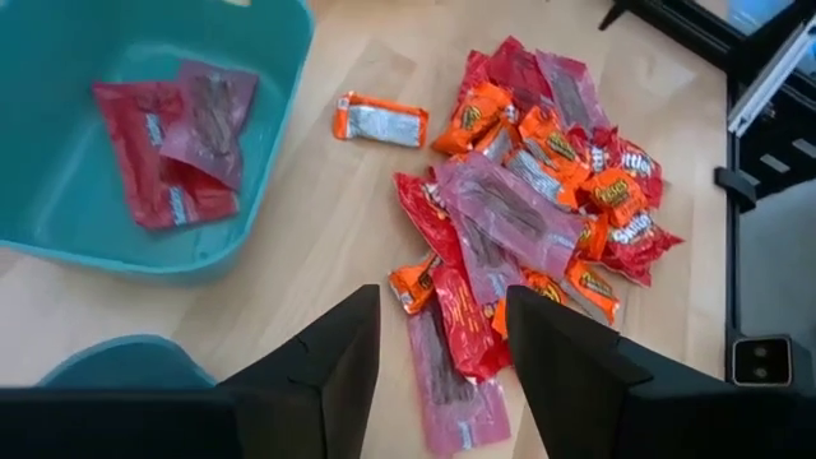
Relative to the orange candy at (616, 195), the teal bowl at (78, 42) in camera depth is closer.
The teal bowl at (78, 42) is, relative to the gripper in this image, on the left.
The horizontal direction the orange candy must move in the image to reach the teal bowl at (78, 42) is left.
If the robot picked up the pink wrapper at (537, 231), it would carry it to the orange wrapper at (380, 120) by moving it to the left in the frame.
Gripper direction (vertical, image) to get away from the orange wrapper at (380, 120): down.
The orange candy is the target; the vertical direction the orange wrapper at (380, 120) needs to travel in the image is down.
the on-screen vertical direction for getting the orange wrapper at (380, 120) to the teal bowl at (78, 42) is up
